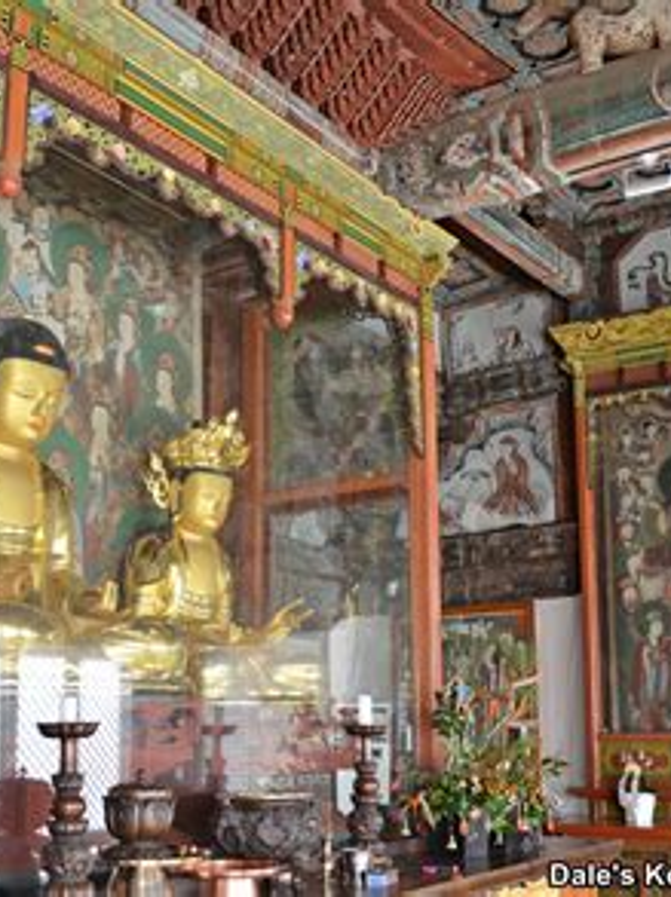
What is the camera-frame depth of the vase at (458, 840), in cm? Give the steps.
Edge pixels: (426, 843), (491, 843)
Real span parallel to the image plane ≈ 25.4 cm
Apparent span = 491 - 426 = 65 px
Focal length ≈ 1250 px
Depth = focal length × real span / apparent span = 1250 × 25.4 / 65 = 488.5 cm
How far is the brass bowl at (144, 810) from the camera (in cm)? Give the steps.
Edge pixels: (104, 814), (175, 814)
Real span parallel to the image plane ≈ 20.5 cm
Apparent span = 175 - 104 = 71 px
Depth = focal length × real span / apparent span = 1250 × 20.5 / 71 = 360.9 cm
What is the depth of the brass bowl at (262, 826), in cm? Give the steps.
Edge pixels: (216, 833), (321, 833)
Real span parallel to the image plane ≈ 35.0 cm
Apparent span = 321 - 216 = 105 px
Depth = focal length × real span / apparent span = 1250 × 35.0 / 105 = 416.7 cm
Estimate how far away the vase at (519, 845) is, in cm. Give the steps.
Edge pixels: (491, 850), (541, 842)
Real span parallel to the image plane ≈ 20.1 cm
Apparent span = √((541 - 491)² + (850 - 842)²) = 51 px
Depth = focal length × real span / apparent span = 1250 × 20.1 / 51 = 492.6 cm
